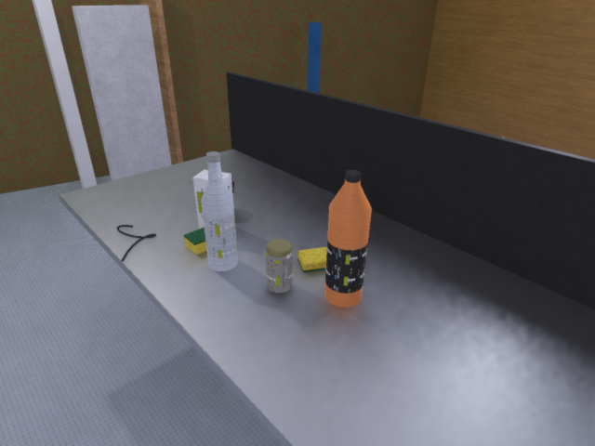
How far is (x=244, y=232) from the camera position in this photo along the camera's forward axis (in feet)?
4.01

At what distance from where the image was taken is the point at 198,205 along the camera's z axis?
118.1cm

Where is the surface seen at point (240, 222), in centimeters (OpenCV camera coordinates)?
(-17.6, -0.1, 127.7)

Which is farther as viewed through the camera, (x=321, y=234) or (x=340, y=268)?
(x=321, y=234)

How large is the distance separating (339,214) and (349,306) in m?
0.23

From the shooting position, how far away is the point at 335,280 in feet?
3.00

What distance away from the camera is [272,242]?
0.96 meters

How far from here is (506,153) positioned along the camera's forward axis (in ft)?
3.21

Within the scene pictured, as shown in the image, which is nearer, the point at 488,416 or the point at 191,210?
the point at 488,416

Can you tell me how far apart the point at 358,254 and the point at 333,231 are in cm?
7.3

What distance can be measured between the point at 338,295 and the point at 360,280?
0.197 feet

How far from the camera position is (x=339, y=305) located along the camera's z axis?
3.087 ft

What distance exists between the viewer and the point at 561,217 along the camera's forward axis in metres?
0.93

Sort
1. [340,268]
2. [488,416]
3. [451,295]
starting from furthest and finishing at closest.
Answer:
1. [451,295]
2. [340,268]
3. [488,416]

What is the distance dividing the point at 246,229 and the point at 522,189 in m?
0.74

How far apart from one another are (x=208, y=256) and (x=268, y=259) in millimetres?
195

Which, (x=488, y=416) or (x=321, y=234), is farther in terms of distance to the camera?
(x=321, y=234)

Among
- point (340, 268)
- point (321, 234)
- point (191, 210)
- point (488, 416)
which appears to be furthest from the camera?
point (191, 210)

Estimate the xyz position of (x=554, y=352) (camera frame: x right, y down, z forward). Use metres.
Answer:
(0.515, 0.260, 0.830)

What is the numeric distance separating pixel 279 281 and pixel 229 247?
16.5 cm

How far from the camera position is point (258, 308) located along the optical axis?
936mm

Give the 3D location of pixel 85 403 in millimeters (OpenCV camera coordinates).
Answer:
(-822, 700, 1602)

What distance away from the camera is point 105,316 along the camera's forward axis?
2.03m
